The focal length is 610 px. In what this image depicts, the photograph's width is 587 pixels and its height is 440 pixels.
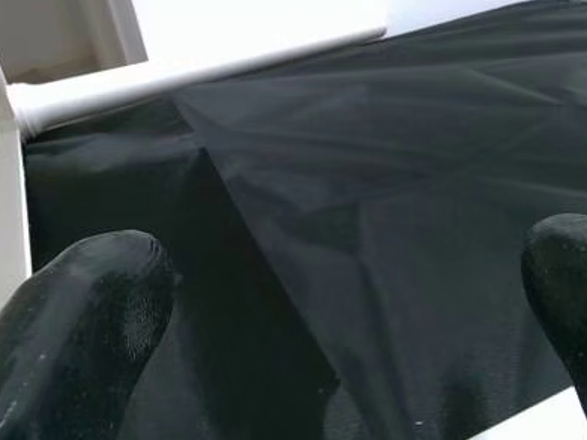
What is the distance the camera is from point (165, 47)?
2.000 feet

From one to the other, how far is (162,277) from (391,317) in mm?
160

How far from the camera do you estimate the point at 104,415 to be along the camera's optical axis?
0.077 m

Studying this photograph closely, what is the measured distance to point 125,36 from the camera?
636 mm

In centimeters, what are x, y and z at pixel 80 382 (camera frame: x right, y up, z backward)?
(-2.4, -1.8, -6.9)

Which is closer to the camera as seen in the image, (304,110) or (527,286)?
(527,286)

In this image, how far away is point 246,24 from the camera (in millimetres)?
625

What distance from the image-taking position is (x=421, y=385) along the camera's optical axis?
0.705 feet

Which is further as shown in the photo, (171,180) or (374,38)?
(374,38)

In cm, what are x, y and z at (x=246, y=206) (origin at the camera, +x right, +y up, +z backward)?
(-2.6, 0.8, -34.4)

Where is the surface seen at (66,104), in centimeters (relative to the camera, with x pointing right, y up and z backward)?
(-20.9, 10.7, -56.3)

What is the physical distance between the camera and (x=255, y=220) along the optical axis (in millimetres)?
330

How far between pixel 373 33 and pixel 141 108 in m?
0.274

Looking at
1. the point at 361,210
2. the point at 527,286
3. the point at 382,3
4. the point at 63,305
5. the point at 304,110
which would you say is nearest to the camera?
the point at 63,305

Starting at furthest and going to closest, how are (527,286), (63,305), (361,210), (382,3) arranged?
(382,3) → (361,210) → (527,286) → (63,305)

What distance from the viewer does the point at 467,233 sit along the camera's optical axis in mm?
286

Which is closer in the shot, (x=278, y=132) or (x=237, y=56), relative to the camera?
(x=278, y=132)

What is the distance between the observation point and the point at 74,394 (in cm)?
6.8

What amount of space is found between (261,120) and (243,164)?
2.98 inches

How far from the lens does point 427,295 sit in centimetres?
25.3

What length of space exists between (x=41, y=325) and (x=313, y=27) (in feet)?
2.020

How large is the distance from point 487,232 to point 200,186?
0.175 m
